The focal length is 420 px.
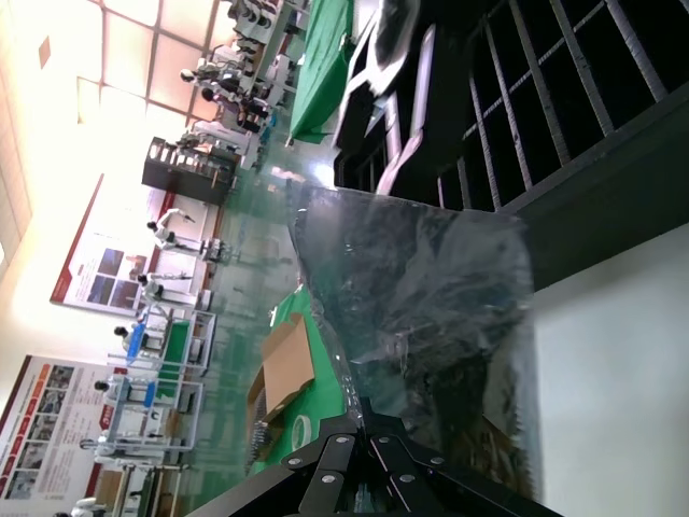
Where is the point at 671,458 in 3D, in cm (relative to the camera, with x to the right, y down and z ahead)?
(27.5, 16.8, 34.9)

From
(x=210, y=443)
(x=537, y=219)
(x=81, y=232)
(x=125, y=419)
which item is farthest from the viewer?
(x=81, y=232)

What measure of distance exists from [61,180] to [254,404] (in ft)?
26.35

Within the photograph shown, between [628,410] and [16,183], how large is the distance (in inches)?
317.55

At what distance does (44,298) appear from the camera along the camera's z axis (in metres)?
6.84

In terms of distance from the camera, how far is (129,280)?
24.336ft

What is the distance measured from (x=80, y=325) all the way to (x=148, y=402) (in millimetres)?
2050

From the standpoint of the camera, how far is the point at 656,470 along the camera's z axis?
35.6cm

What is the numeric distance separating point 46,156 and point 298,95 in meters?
6.93

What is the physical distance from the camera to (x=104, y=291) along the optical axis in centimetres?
721.6

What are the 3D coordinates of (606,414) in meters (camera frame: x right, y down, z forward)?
(0.255, 0.151, 0.402)

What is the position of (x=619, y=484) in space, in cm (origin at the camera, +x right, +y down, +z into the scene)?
(25.0, 20.5, 37.6)

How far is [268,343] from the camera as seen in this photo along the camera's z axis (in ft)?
4.31

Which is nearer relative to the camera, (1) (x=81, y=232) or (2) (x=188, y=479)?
(2) (x=188, y=479)

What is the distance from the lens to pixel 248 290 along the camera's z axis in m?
5.36

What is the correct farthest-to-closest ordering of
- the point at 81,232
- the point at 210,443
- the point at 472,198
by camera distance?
1. the point at 81,232
2. the point at 210,443
3. the point at 472,198

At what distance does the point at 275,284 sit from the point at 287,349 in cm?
317.6

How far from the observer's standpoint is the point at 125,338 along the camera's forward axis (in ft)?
21.14

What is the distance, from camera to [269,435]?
3.859ft

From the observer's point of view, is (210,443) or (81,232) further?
(81,232)

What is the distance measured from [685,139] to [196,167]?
8.21m

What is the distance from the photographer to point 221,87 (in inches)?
219.97

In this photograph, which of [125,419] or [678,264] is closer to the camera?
[678,264]
